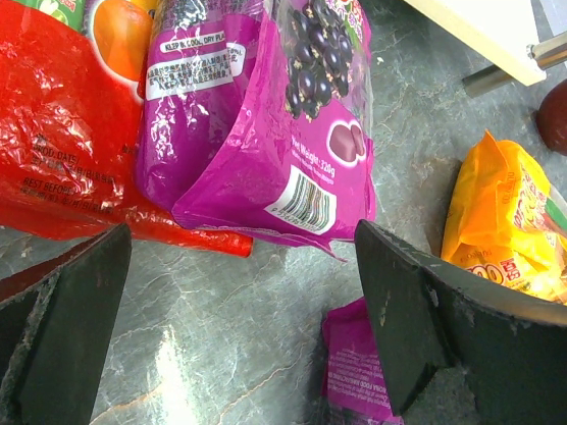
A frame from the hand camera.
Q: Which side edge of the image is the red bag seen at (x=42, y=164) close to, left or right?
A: left
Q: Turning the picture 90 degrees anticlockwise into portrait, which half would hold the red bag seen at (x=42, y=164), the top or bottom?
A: bottom
